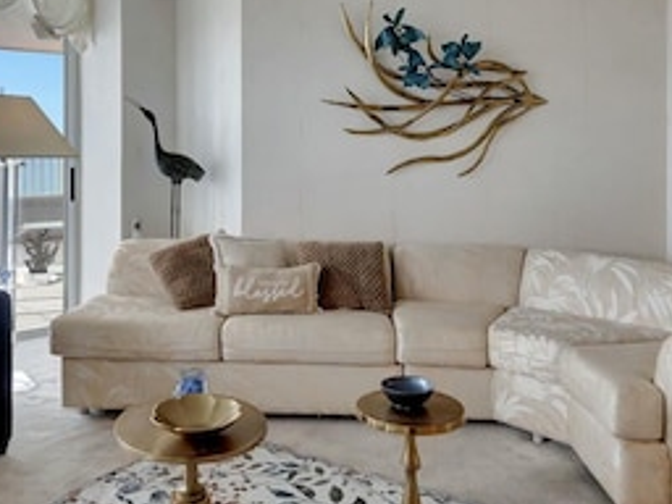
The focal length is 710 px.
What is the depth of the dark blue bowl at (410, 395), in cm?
191.6
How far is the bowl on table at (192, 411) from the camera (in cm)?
177.7
